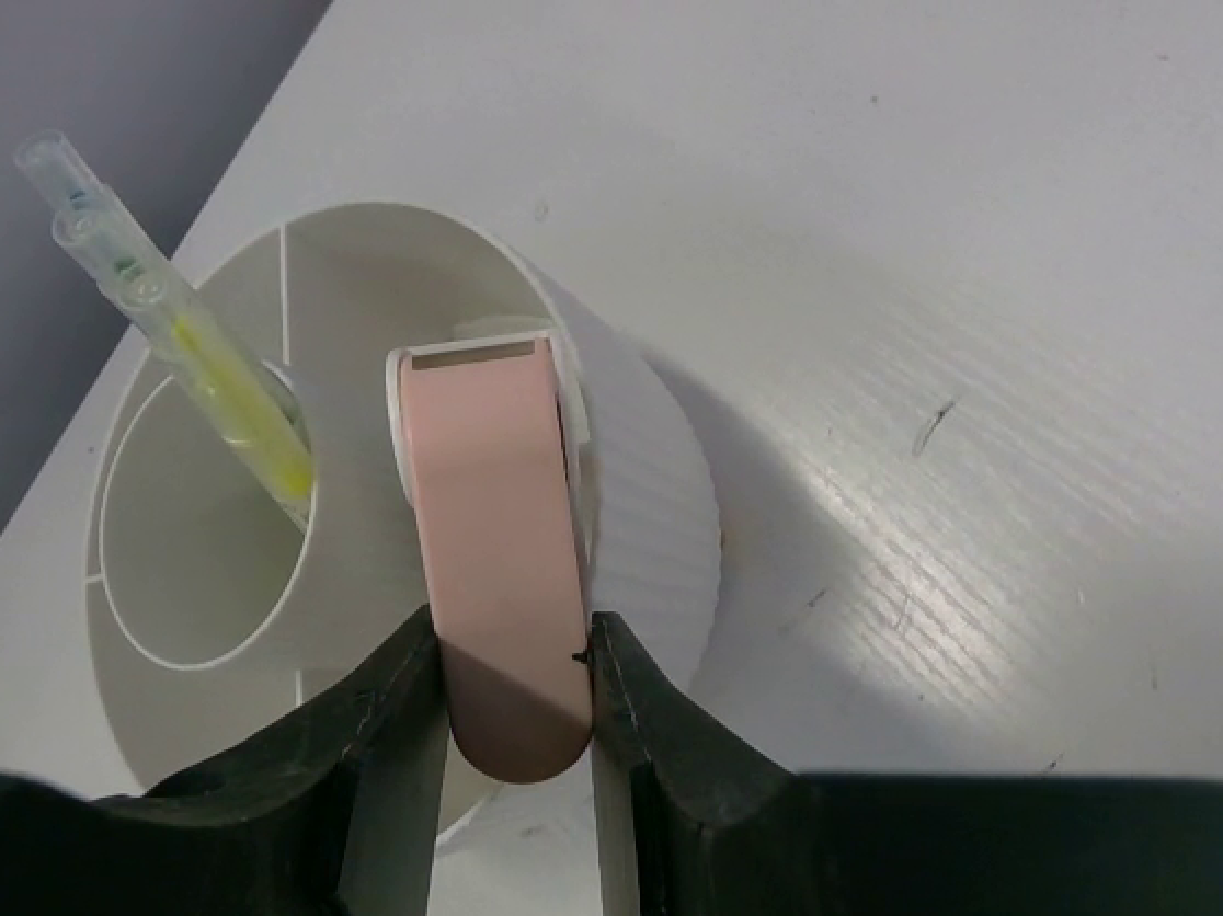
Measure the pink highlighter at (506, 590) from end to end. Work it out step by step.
Actual size ≈ 6.8 cm
Edges: (464, 341), (539, 779)
Size in the image = √((539 - 464)² + (779 - 341)²) = 444 px
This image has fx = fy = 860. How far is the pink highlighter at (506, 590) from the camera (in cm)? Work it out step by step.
Distance = focal length × actual size / size in the image = 860 × 6.8 / 444 = 13.2 cm
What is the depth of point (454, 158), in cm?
30.4
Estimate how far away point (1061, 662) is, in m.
0.192
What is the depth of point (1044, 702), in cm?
19.3
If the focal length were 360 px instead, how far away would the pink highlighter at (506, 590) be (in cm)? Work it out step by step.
Distance = focal length × actual size / size in the image = 360 × 6.8 / 444 = 5.5 cm
